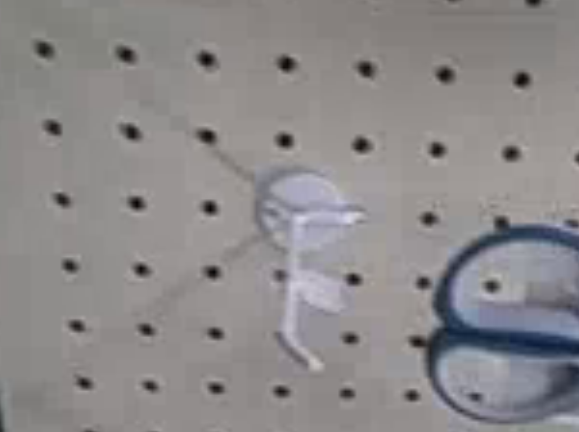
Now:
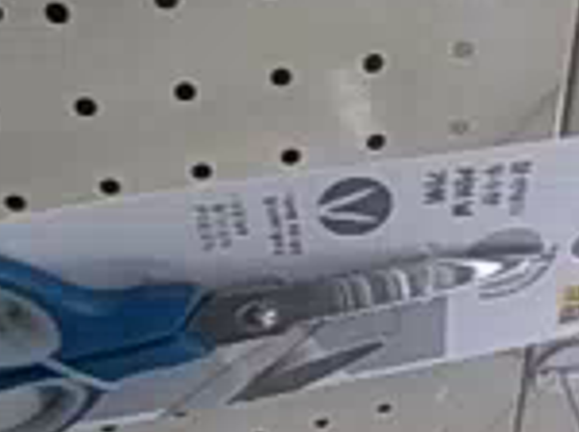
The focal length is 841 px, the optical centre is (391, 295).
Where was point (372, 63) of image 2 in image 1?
out of view
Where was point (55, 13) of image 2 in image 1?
out of view
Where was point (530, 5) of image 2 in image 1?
out of view
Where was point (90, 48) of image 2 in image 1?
out of view
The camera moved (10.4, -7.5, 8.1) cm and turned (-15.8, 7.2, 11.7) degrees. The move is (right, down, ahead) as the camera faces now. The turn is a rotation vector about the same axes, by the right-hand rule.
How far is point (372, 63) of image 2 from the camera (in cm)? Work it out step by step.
Same point in image 1: out of view, so can't triangulate
Depth by eye ≈ 26.0 cm
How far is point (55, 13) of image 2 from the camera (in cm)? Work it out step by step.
Same point in image 1: out of view, so can't triangulate
Depth by eye ≈ 22.6 cm
